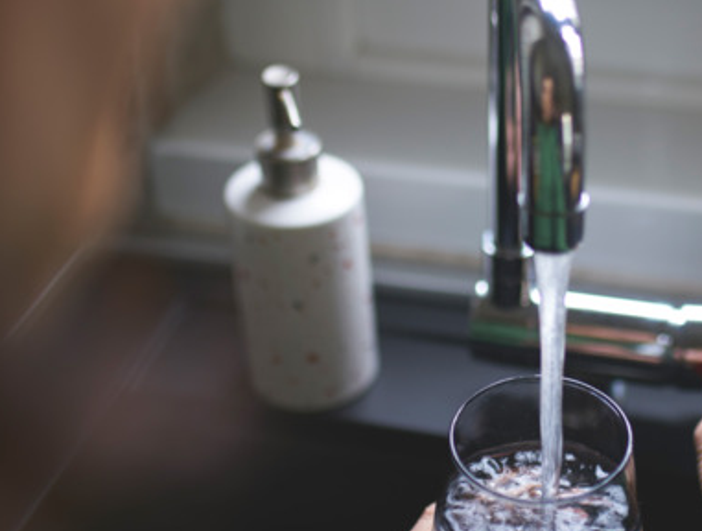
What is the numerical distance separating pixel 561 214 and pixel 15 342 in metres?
0.57

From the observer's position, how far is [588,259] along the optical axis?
39.4 inches

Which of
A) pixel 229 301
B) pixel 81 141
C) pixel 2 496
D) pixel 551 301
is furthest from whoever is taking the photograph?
pixel 229 301

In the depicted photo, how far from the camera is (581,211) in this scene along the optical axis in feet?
1.79

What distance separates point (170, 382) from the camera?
954mm

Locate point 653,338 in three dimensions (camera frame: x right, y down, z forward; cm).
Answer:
(22, 5, 85)

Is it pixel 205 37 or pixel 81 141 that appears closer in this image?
pixel 81 141

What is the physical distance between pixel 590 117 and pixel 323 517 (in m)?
0.45

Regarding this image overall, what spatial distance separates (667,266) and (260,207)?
371 mm

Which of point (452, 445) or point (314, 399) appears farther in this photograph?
point (314, 399)

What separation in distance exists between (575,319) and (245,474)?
0.28m

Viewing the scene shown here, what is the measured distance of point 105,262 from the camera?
3.53 feet

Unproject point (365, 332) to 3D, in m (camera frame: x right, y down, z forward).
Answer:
(0.01, 0.05, 0.89)

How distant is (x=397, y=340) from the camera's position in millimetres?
978

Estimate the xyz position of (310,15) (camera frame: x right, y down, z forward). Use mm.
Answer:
(-36, -231, 1121)

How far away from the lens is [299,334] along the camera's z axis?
857 mm

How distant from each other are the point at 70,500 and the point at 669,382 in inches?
17.9

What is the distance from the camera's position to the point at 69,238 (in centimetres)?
44

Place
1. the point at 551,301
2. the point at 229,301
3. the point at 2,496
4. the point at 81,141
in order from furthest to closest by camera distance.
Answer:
1. the point at 229,301
2. the point at 2,496
3. the point at 551,301
4. the point at 81,141

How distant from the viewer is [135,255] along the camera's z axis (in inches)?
43.0

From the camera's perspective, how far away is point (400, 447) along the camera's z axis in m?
0.89

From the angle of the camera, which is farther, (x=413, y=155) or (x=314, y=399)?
(x=413, y=155)

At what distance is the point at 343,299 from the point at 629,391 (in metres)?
0.24
